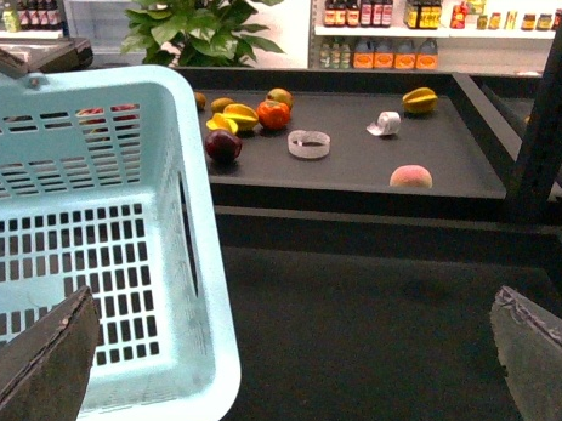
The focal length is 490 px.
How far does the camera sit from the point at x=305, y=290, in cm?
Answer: That's 74.5 cm.
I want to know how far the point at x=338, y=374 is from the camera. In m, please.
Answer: About 0.620 m from the camera.
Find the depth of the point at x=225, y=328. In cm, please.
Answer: Somewhere near 32.3 cm.
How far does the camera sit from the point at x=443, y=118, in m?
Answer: It's about 1.345 m away.
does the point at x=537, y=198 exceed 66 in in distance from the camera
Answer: nope
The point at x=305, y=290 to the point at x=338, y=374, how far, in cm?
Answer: It's about 15.4 cm.
